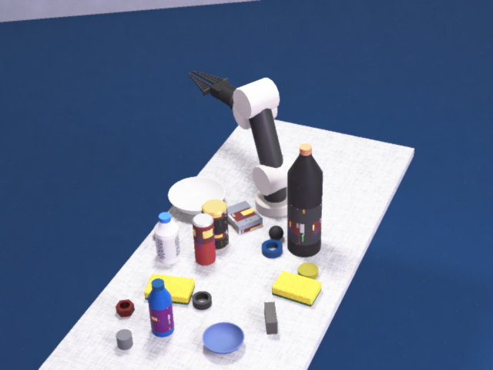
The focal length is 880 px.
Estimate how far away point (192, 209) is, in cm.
242.1
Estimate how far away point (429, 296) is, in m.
3.146
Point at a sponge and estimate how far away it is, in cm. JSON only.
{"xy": [175, 287], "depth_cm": 213.6}
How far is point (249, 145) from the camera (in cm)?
268.1
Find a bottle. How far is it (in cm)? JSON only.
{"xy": [160, 309], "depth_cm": 198.3}
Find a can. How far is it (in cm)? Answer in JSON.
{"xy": [204, 239], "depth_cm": 217.8}
